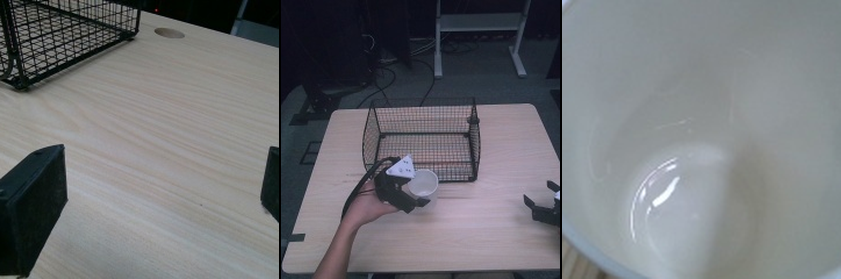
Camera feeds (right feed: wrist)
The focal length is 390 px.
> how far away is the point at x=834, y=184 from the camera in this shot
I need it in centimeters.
8.3 centimeters
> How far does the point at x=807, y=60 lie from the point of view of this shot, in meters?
0.082 meters
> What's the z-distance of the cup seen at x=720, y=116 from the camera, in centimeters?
11.8 centimeters
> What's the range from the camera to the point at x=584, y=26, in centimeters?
6.8 centimeters
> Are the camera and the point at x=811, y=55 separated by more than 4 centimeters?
yes
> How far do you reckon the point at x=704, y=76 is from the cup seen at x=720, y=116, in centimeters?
2.1 centimeters
